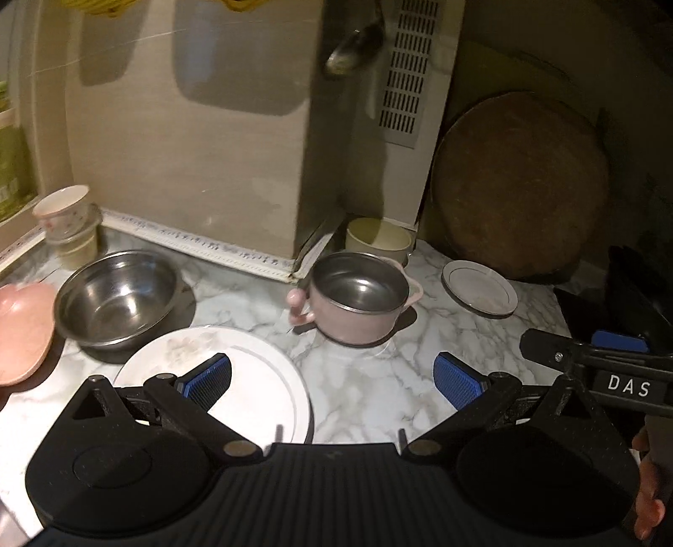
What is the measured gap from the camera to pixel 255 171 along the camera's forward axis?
345 mm

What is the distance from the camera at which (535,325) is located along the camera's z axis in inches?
19.29

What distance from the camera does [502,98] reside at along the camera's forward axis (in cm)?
39.9

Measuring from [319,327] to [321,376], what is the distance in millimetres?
67

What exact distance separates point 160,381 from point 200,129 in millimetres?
343

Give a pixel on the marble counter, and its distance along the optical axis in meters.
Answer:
(379, 391), 0.351 meters

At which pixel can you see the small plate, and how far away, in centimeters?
(480, 286), 55.9 centimeters

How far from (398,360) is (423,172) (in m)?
0.334

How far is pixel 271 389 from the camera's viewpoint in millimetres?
311

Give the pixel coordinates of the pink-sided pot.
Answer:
(358, 303)

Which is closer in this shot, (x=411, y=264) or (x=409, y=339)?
(x=409, y=339)

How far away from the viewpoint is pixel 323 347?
39.4 cm

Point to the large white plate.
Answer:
(253, 378)

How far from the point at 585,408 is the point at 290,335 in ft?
1.187

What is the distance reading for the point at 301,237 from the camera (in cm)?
41.2

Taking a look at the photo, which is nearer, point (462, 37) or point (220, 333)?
point (220, 333)

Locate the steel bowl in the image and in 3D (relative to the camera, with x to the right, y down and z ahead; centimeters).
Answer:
(118, 298), at (-32.1, 2.9, 39.2)

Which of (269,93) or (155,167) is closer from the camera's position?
(269,93)

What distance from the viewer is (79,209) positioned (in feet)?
1.244

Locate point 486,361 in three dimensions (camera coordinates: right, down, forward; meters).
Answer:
(0.222, 0.118, 0.407)

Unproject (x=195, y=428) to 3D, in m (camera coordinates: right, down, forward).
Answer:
(-0.034, 0.036, 0.066)

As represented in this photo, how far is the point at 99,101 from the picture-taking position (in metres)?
0.334
